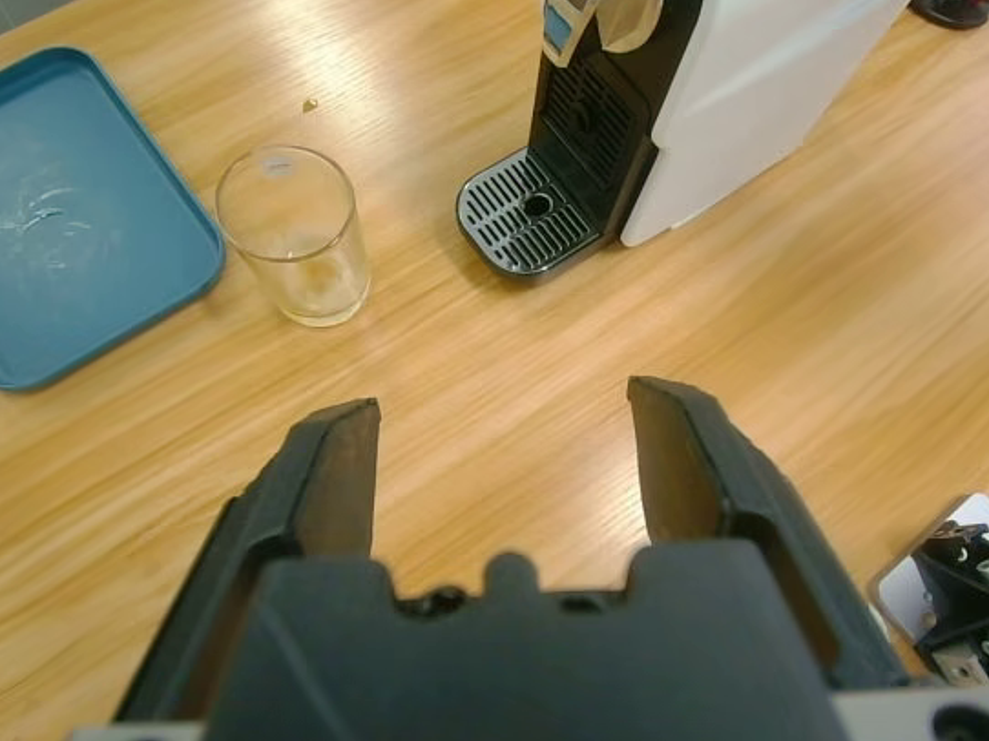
Operator: For the white coffee machine @ 683,79 to reach the location of the blue tray @ 53,234, what distances along the camera's left/right, up/down and forward/back are needed?
[1] left: 38 centimetres, up: 2 centimetres and forward: 12 centimetres
[2] left: 38 centimetres, down: 2 centimetres and forward: 12 centimetres
[3] right: 38 centimetres, down: 2 centimetres and forward: 12 centimetres
[4] right: 38 centimetres, up: 2 centimetres and forward: 12 centimetres
Robot: [2]
Operator: Across the image, toward the grate @ 524,221, which way does the white coffee machine @ 683,79 need to go? Left or right?
[1] right
[2] left
Robot: [2]
Operator: In the photo, compared with the white coffee machine @ 683,79, is the grate @ 524,221 down or up?
[1] up
[2] down
Robot: [2]
Operator: To be at the white coffee machine @ 683,79, must the grate @ 524,221 go farther from the camera or closer to it?
[1] closer
[2] farther
Robot: [1]
Operator: Is the width of the grate @ 524,221 over 3.2 centimetres?
[1] No
[2] Yes
Robot: [2]
